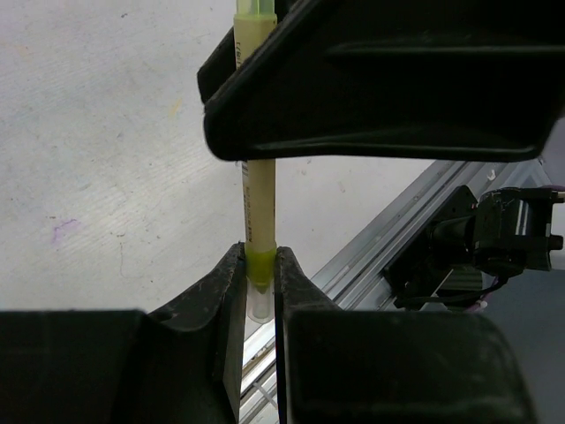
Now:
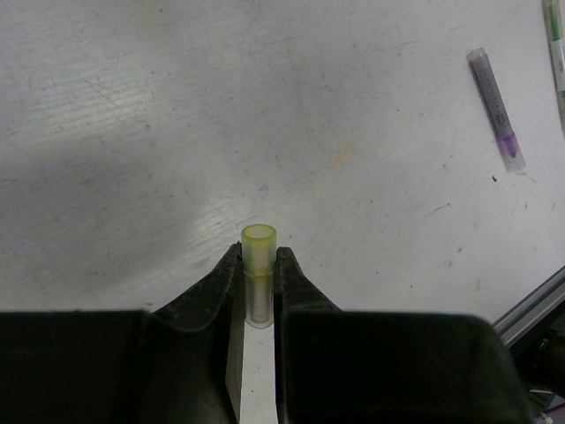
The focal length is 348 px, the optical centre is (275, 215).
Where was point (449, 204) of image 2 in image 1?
hidden
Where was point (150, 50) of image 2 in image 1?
[24, 68]
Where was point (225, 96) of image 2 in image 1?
[79, 86]
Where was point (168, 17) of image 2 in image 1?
[31, 50]
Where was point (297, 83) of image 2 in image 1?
[127, 71]
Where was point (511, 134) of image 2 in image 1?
hidden
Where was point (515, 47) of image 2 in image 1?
hidden
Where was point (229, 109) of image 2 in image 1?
[83, 92]
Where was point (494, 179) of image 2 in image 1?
hidden
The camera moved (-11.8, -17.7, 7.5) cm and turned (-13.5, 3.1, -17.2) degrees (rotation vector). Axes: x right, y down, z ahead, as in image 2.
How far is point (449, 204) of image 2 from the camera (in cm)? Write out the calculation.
In image 1: hidden, so can't triangulate
Depth by eye ≈ 29.7 cm
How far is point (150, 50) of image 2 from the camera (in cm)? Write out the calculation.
In image 1: (24, 68)
Lens distortion: small
Without the rotation = (24, 68) rotated by (13.5, -3.1, 17.2) degrees = (27, -143)
Shift in y = -143 - 50 = -193 px
Pixels from centre = -143 - 215 = -358 px
Depth = (focal length × move down - pixels from centre × move ahead) / shift = (348 × (-17.7) - (-358) × 7.5) / (-193) = (-6159.6 - (-2685)) / (-193) = -3474.6 / (-193) = 18.0 cm
